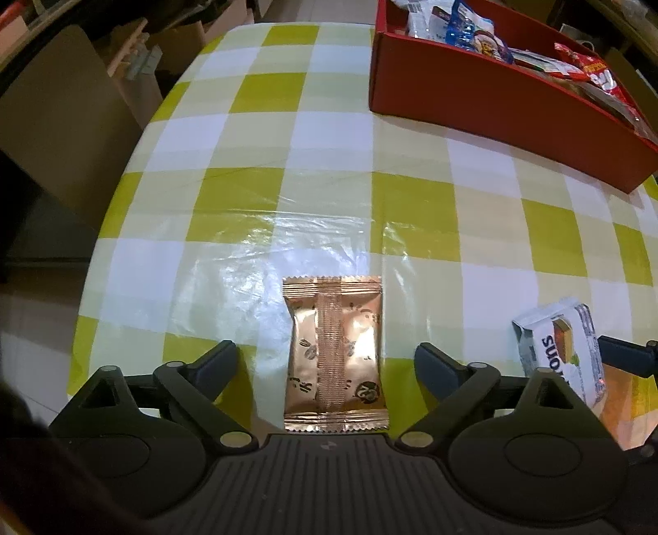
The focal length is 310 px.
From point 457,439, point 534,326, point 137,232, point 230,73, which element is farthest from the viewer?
point 230,73

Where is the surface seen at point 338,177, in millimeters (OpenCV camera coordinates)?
(6, -63, 186)

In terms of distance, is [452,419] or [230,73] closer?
[452,419]

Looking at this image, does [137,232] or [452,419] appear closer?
[452,419]

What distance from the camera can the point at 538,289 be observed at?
0.535ft

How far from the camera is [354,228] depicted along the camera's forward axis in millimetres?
175

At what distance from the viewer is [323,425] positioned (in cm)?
13.1

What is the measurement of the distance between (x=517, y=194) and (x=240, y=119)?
8.32 inches

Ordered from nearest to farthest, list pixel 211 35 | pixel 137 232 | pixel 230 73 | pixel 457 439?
pixel 457 439, pixel 137 232, pixel 230 73, pixel 211 35

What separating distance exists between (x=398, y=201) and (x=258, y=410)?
143 millimetres

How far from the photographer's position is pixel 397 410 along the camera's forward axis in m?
0.14

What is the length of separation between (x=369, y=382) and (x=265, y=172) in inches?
5.54

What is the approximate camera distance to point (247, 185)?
0.606ft

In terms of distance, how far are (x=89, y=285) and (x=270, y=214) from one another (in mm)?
138

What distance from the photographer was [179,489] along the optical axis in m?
0.04

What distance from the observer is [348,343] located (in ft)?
0.48

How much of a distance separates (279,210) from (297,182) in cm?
2.2

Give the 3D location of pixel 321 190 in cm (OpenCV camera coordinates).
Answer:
(-0.4, -5.3, 18.3)

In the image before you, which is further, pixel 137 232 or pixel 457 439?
pixel 137 232

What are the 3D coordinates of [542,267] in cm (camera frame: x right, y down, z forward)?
(14.1, -0.7, 16.7)

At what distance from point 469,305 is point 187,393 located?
0.15 meters

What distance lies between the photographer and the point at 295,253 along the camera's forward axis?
6.70 inches

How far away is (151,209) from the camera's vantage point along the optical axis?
0.594 ft
